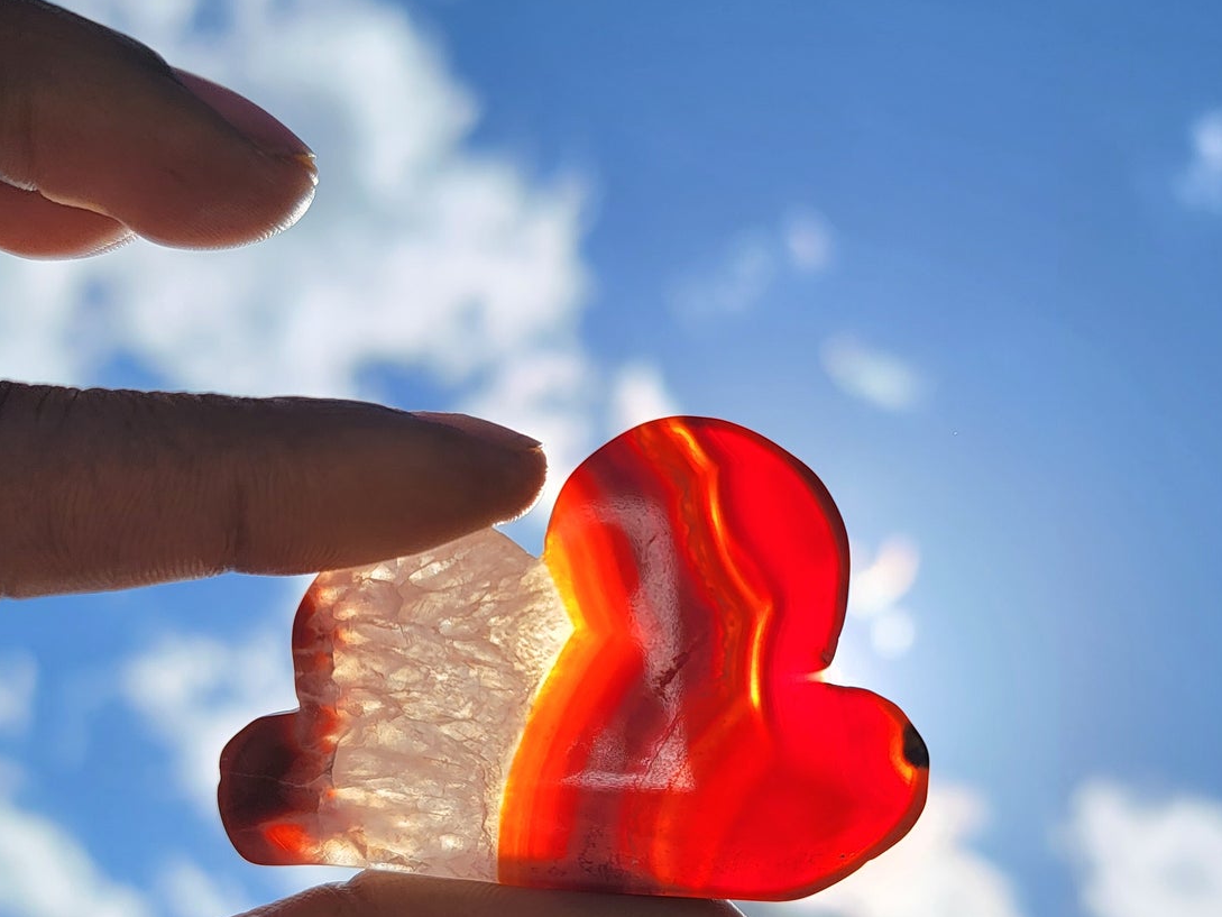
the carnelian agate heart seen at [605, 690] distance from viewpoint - 7.3in
